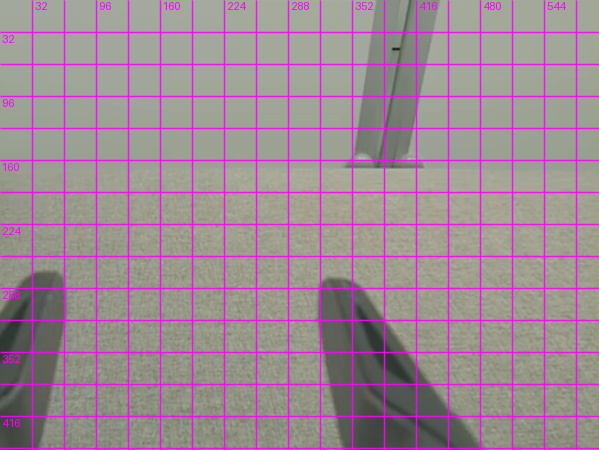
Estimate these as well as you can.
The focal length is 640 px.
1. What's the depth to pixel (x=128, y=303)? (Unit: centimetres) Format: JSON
{"estimate_cm": 32.8}
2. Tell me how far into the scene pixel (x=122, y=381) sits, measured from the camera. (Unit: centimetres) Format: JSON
{"estimate_cm": 27.8}
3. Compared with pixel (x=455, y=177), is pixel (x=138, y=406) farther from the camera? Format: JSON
{"estimate": false}
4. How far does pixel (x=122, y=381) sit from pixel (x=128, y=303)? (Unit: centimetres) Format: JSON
{"estimate_cm": 5.9}
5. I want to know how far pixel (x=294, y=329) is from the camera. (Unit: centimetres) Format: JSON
{"estimate_cm": 32.6}
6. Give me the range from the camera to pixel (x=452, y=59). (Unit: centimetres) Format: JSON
{"estimate_cm": 92.2}
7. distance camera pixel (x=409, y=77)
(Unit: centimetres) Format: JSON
{"estimate_cm": 92.2}
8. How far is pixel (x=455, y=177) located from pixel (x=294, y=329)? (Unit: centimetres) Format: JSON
{"estimate_cm": 28.3}
